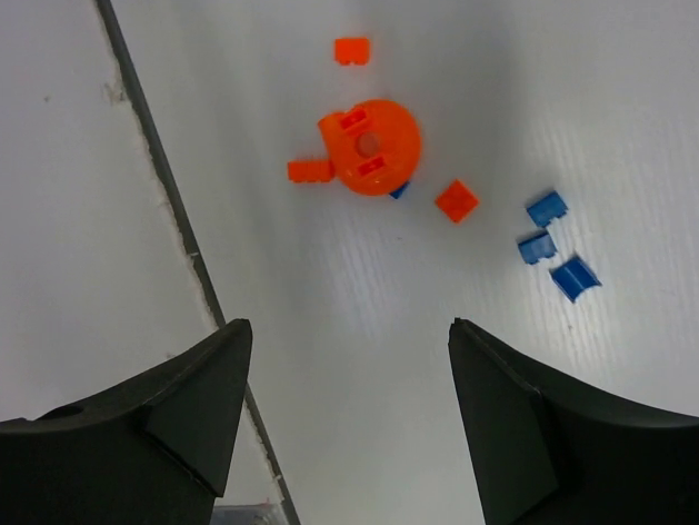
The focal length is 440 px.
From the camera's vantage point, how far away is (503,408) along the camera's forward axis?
96 millimetres

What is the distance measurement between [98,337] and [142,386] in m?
0.264

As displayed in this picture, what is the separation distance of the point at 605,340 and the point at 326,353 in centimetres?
15.2

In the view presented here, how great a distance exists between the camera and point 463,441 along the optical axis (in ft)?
0.831

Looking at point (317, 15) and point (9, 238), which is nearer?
point (317, 15)

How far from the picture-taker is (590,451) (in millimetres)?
61

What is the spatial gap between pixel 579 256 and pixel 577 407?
6.15 inches

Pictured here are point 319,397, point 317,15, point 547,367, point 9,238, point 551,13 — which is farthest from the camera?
point 9,238

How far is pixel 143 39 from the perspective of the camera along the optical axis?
0.249m

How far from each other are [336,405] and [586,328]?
0.494ft

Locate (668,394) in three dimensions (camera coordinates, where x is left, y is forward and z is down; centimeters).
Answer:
(-15.9, 21.2, 6.6)

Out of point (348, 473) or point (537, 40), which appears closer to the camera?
point (537, 40)

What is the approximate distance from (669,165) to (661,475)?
183mm

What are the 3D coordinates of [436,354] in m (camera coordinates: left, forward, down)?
(-0.049, 0.244, 0.051)

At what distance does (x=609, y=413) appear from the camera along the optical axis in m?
0.069

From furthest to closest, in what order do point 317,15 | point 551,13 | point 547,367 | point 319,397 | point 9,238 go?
point 9,238, point 319,397, point 317,15, point 551,13, point 547,367

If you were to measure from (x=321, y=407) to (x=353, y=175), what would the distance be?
150mm

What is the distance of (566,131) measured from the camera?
7.72 inches

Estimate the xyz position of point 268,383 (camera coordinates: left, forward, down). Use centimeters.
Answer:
(5.3, 28.5, 7.9)

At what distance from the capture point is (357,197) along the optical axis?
23.5 centimetres

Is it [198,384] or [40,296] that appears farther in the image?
[40,296]

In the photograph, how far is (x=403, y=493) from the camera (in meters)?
0.276

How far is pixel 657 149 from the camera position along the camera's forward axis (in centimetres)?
18.7
